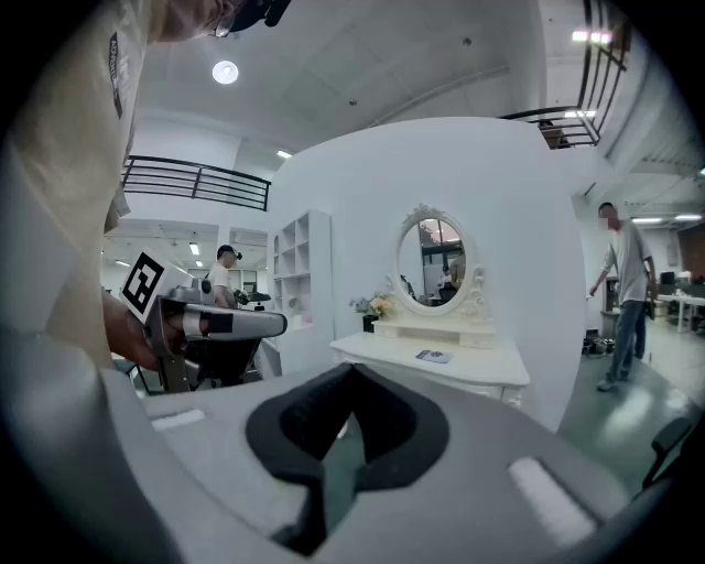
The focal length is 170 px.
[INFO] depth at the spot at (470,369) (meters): 0.53
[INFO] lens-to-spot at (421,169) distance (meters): 1.04
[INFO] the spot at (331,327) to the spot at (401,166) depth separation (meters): 0.54
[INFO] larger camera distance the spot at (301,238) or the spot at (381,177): spot at (301,238)
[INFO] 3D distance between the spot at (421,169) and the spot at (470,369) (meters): 1.27
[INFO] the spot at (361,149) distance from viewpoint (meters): 1.45
